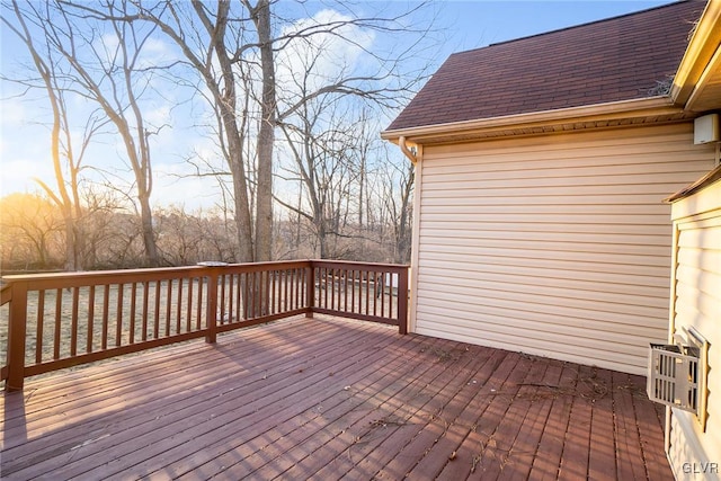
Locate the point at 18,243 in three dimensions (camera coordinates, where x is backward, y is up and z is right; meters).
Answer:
(-9.50, -0.09, -9.29)

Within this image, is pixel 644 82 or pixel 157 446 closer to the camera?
pixel 157 446

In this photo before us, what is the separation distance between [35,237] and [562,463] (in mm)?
12978

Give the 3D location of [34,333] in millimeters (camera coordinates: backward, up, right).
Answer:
(-5254, -1405, -4901)

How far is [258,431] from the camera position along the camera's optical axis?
2332mm

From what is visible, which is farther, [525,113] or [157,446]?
[525,113]

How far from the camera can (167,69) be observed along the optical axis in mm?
7117

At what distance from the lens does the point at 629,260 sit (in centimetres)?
356

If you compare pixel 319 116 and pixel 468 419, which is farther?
pixel 319 116

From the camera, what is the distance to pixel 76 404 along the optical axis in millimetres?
2602

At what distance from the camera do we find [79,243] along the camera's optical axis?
10.4 metres

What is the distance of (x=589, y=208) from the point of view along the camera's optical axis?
374 centimetres

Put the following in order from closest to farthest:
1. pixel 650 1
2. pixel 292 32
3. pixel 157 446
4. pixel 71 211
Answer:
pixel 157 446
pixel 650 1
pixel 292 32
pixel 71 211

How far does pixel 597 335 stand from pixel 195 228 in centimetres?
1207

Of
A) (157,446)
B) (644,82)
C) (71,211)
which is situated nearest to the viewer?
(157,446)

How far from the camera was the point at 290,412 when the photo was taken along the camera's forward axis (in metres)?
2.60

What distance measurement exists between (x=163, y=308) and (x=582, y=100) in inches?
318

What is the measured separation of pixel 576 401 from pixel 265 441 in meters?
2.49

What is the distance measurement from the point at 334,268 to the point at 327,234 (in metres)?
6.46

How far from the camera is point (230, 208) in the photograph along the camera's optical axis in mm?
12945

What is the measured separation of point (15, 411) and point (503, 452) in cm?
333

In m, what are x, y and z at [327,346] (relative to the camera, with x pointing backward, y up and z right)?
(-4.13, -1.25, -0.39)

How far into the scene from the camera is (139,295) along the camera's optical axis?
847 centimetres
